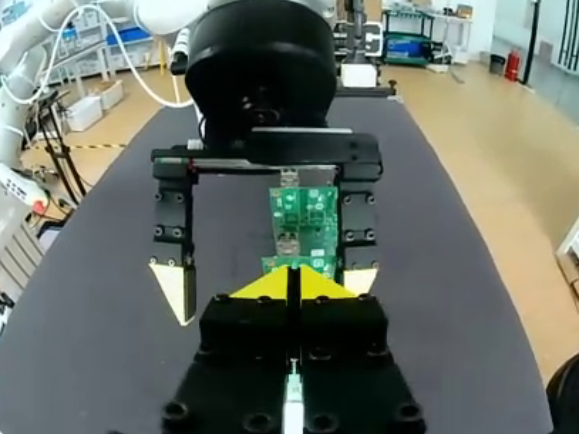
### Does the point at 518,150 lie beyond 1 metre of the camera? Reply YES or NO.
YES

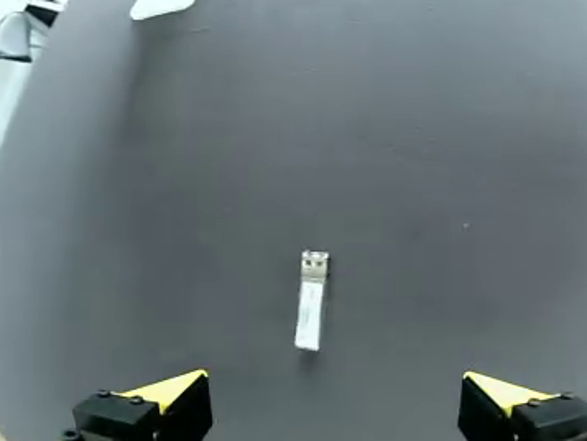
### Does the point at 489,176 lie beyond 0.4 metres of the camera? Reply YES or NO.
NO

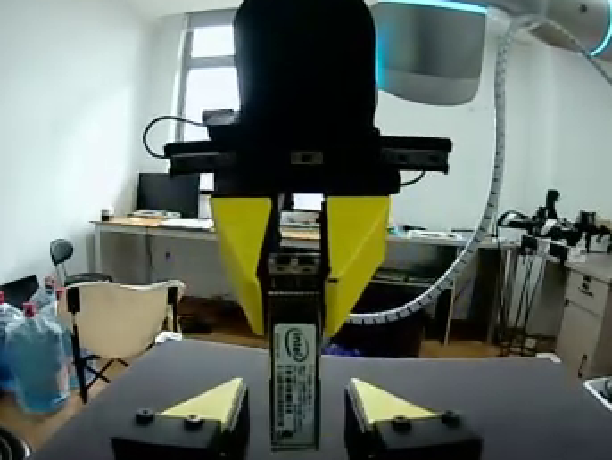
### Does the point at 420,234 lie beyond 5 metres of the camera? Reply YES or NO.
NO

